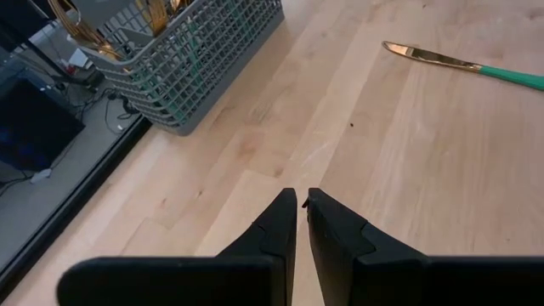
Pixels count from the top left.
Measuring the caddy at [196, 59]'s sideways offset from the gripper along the camera's right-to-left axis, is it negative or positive?
A: negative
B: positive
B
If the image is rotated 180 degrees, which side of the caddy at [196, 59] does the knife at [459, 63] end up on: right or left?
A: right
B: left
B
If the image were mirrored left to right before planning, on which side, left or right, would the knife at [459, 63] appear?
A: left
B: right
A
